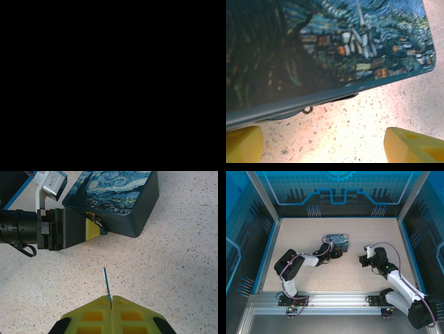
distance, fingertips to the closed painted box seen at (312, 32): 6 centimetres
